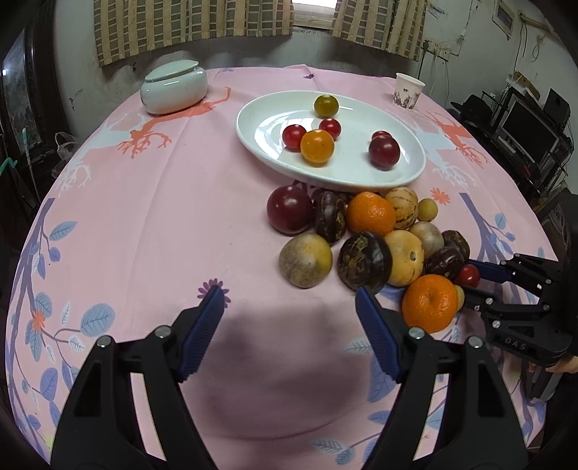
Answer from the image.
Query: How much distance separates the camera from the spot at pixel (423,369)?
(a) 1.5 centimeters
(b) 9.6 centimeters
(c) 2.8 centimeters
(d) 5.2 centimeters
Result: (d)
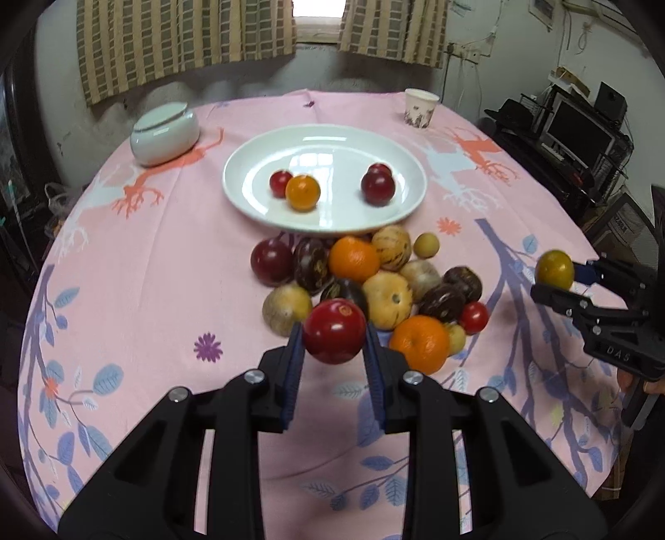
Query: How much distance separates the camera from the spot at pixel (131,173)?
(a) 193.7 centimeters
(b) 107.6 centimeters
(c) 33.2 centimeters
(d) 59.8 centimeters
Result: (c)
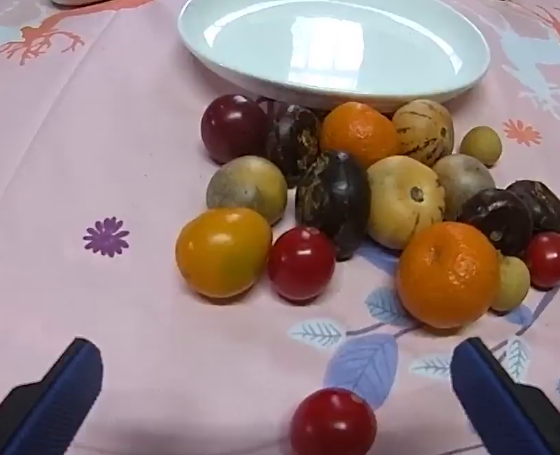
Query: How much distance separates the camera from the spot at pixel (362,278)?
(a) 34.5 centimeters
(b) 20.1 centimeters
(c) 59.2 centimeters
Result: (b)
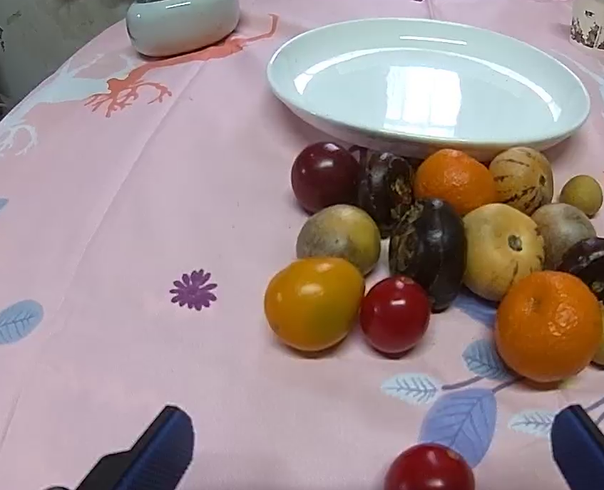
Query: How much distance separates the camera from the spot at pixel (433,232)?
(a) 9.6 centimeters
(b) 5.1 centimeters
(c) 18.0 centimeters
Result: (c)
